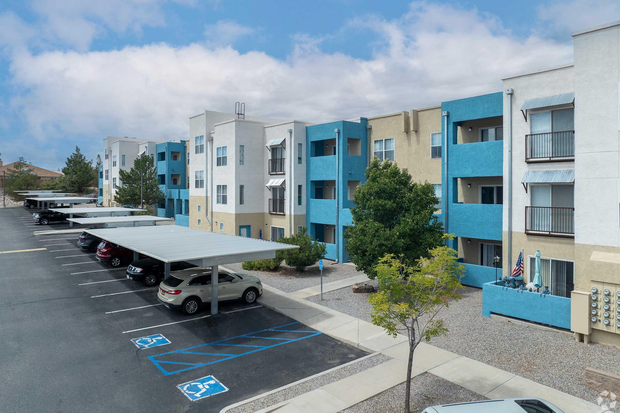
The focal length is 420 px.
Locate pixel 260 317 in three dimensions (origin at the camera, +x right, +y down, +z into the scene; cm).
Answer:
(-204, 453, 1697)

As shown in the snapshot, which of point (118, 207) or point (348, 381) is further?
point (118, 207)

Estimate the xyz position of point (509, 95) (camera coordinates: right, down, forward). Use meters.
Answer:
(8.78, -4.89, 18.34)

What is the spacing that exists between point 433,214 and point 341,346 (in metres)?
10.1

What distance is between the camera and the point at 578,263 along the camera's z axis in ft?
48.5

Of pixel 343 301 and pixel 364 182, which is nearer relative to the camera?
pixel 343 301

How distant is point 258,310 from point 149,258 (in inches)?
407

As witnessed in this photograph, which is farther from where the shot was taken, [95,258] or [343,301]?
[95,258]

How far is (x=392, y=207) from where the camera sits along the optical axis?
1972 cm

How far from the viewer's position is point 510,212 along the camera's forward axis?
18359 mm

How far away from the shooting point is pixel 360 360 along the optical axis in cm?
1277

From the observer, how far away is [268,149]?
111 feet

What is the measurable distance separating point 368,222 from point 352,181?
10390 mm

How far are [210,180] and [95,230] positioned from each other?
12.3 m

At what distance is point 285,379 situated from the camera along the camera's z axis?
37.9 ft

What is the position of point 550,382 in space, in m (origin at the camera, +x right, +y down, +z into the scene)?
(6.43, 4.72, 11.15)

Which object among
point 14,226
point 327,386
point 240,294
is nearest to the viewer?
point 327,386

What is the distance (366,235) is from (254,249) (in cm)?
556

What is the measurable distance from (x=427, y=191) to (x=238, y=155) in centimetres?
1741

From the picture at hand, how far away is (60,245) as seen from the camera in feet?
115

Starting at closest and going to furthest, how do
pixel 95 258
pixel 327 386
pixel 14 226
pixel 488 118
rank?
1. pixel 327 386
2. pixel 488 118
3. pixel 95 258
4. pixel 14 226

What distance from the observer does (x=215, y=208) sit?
36500 millimetres

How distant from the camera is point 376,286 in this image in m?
22.0
